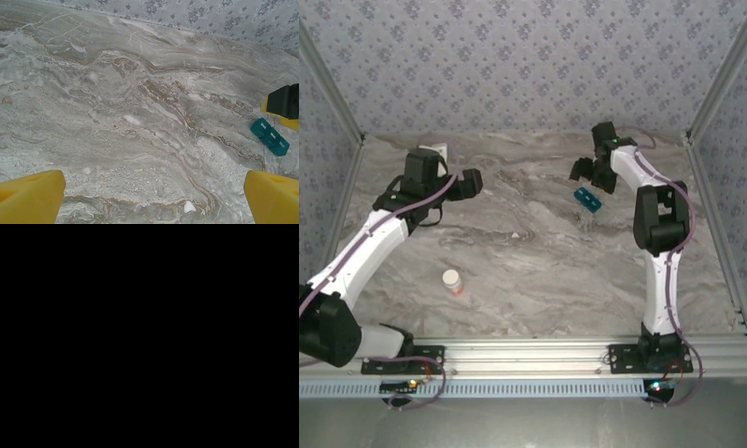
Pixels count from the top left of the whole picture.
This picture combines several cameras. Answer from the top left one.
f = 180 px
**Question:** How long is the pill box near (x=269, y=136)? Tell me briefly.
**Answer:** I'd put the pill box near (x=269, y=136) at 94 mm.

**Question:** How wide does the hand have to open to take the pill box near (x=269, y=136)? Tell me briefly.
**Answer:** Around 40 mm across.

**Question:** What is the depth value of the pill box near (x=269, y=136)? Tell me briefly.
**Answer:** That's 398 mm.

